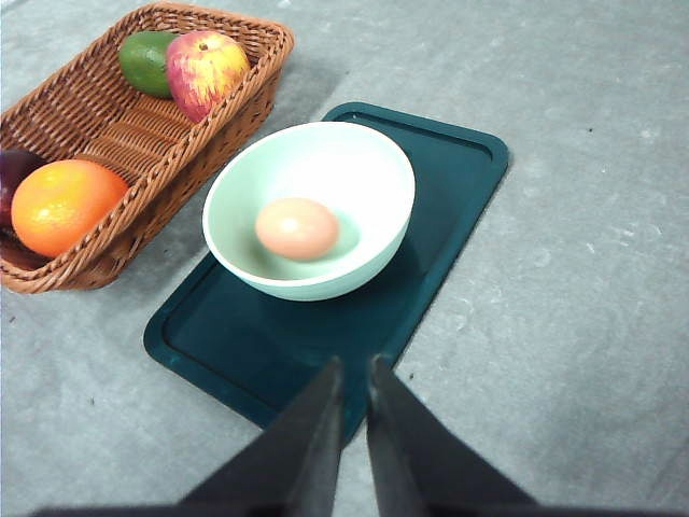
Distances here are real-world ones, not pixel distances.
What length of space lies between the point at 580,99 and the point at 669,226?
13.6cm

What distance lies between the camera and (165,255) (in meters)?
0.376

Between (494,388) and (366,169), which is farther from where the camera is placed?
(366,169)

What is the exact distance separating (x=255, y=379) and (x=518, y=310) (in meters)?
0.168

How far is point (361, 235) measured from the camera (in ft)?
1.104

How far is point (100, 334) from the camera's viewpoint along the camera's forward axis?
344 millimetres

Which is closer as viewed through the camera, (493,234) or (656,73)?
(493,234)

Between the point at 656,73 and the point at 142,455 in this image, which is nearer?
the point at 142,455

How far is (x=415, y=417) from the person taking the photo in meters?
0.092

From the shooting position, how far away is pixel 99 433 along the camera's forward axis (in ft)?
0.991

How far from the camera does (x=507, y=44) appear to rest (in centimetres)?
45.4

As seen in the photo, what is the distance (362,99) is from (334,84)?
0.038 m

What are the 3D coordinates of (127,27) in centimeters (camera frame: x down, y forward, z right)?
(-21.4, 45.5, -21.1)

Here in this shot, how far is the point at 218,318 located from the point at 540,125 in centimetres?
28.9

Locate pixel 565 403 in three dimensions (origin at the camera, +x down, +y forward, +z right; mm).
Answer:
(80, 268, 116)

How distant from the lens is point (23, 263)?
341 mm

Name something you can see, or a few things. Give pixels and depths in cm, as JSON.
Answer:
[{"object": "tray", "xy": [431, 215], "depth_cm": 35.1}, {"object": "basket", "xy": [129, 140], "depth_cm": 45.1}, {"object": "egg", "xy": [297, 228], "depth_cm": 31.2}, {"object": "apple", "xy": [206, 69], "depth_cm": 38.2}, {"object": "green fruit", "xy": [145, 60], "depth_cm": 43.0}]

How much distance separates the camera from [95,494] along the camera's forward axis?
0.922 feet
